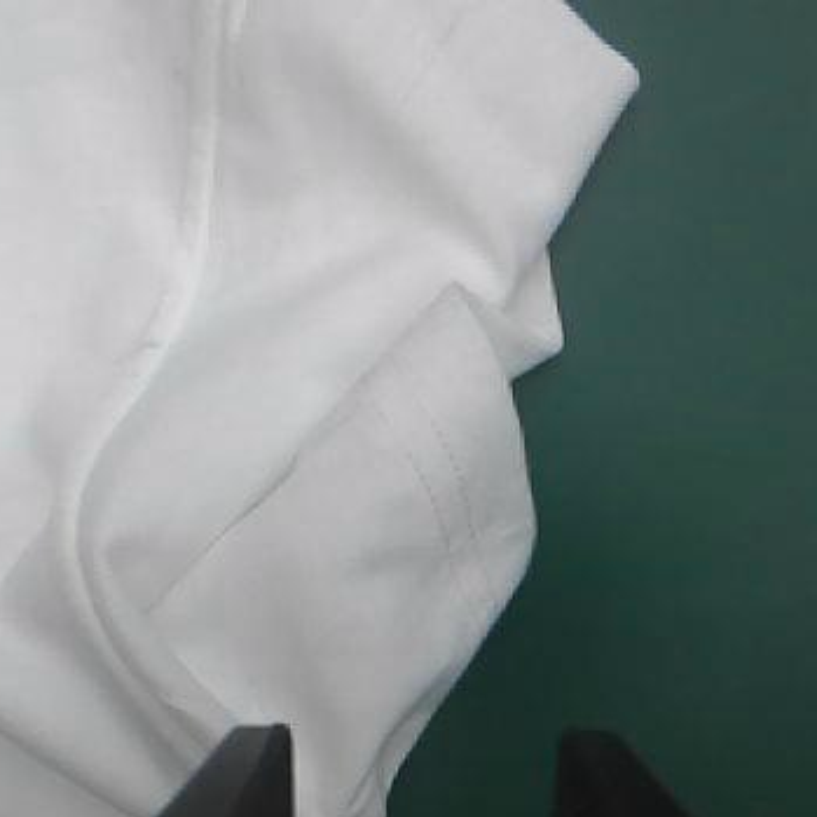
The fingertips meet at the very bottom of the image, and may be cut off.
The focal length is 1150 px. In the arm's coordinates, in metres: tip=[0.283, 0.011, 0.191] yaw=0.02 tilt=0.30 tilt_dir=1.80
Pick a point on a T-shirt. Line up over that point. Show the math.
T-shirt: at (101, 328)
Spot straight below the gripper: (447, 647)
Gap right in the image ~ -0.067 m
Gap up in the image ~ 0.057 m
Image right, in the arm's axes = (cos(yaw), sin(yaw)) = (cos(0.02), sin(0.02)) = (1.000, 0.020)
Image up, in the arm's axes = (-sin(yaw), cos(yaw)) = (-0.020, 1.000)
Move = gap right * image right + gap up * image up = -0.067 * (1.000, 0.020) + 0.057 * (-0.020, 1.000) = (-0.068, 0.056) m
New position = tip + move = (0.283, 0.011) + (-0.068, 0.056) = (0.215, 0.067) m
Distance to move = sqrt((-0.068)**2 + 0.056**2) = 0.088 m
Lined up before moving (within 0.02 m)? 0.088 >= 0.02, so no
